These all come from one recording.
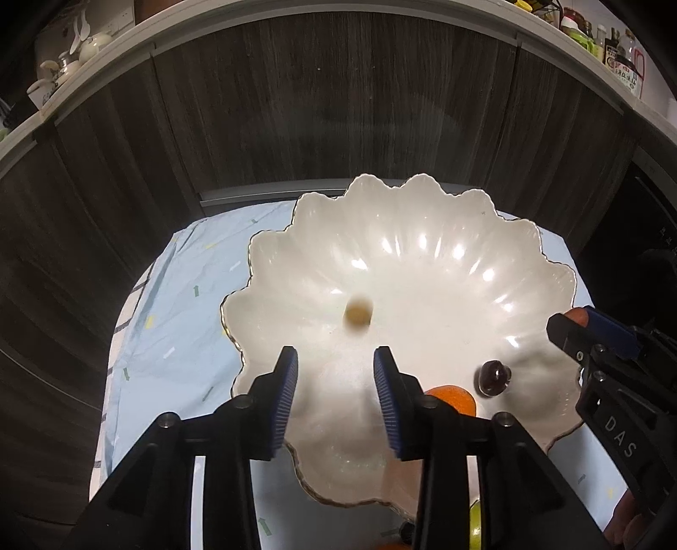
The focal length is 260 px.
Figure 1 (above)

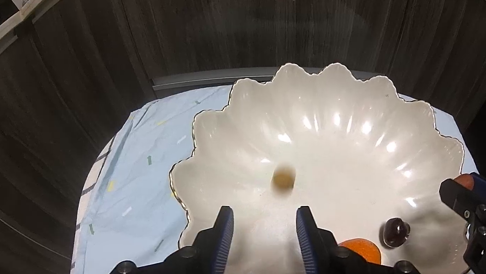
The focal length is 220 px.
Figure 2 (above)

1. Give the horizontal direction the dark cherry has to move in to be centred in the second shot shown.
Left
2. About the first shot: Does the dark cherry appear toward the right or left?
Right
